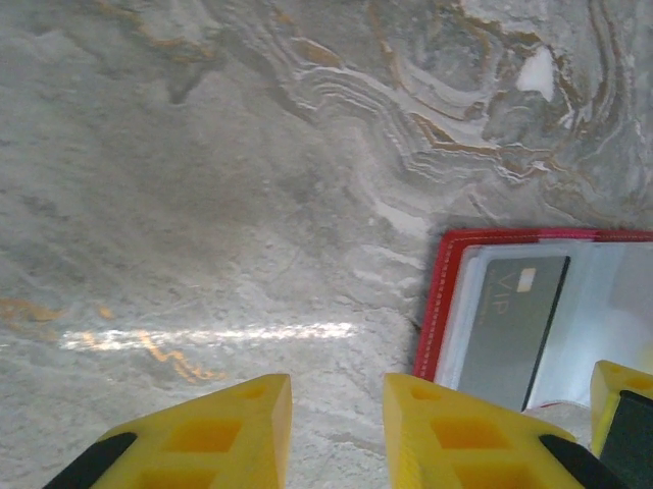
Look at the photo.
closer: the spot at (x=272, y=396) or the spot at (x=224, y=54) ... The spot at (x=272, y=396)
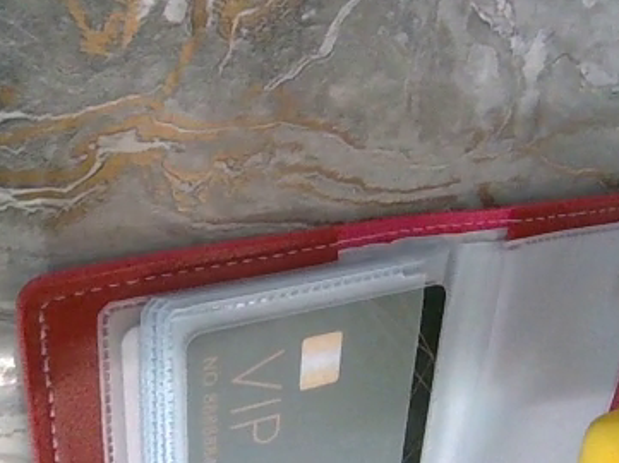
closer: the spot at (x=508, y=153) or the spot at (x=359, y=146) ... The spot at (x=359, y=146)
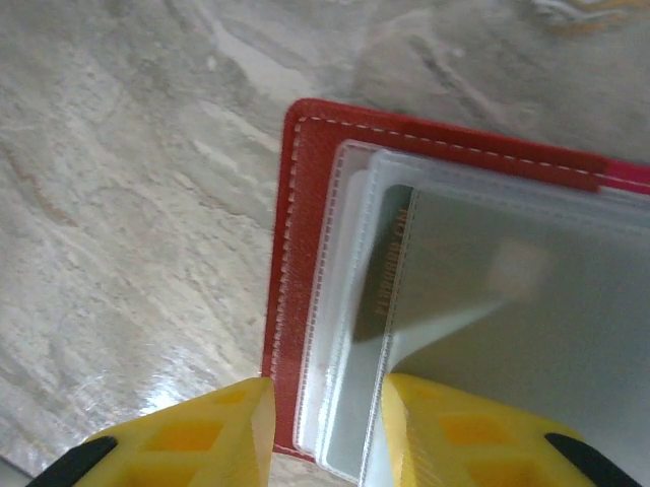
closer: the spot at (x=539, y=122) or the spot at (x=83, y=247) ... The spot at (x=539, y=122)
